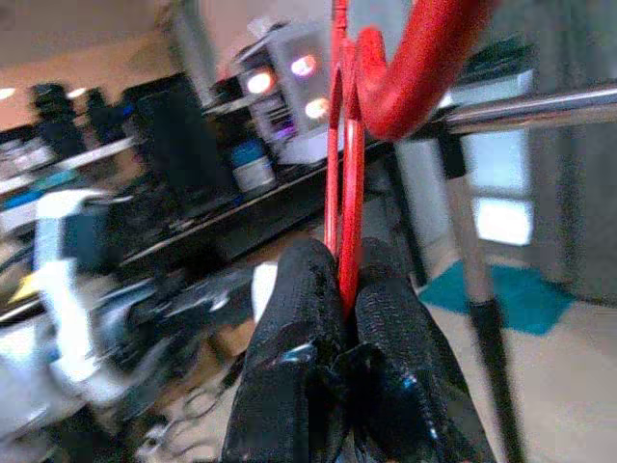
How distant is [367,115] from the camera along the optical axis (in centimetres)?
6.3

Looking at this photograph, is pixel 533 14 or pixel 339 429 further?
pixel 533 14

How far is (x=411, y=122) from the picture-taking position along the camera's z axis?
0.199 feet

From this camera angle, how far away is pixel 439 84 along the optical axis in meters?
0.06

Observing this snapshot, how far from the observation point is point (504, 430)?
1.420ft

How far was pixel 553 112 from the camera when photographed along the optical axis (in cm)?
22.0

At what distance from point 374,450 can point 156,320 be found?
18.3 centimetres

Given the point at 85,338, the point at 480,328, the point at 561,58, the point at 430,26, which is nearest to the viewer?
the point at 430,26

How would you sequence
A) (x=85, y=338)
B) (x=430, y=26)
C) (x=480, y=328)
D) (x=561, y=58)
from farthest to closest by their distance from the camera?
1. (x=561, y=58)
2. (x=480, y=328)
3. (x=85, y=338)
4. (x=430, y=26)

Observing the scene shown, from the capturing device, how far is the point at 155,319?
0.711ft

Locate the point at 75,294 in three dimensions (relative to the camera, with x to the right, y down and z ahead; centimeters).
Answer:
(-12.5, 3.8, 20.8)

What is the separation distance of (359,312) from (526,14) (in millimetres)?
1216

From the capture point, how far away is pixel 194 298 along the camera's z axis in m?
0.23

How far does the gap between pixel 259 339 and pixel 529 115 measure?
239mm

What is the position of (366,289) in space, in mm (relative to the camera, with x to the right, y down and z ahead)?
(11, 12, 71)

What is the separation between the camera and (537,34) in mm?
982

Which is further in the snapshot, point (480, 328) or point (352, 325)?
point (480, 328)

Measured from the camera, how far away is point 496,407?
41.8 cm

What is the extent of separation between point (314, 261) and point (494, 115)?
0.767 ft

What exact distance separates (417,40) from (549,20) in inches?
46.54

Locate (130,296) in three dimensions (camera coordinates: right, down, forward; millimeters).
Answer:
(-97, 39, 213)

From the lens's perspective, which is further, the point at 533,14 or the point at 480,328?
the point at 533,14

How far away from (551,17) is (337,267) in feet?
3.89
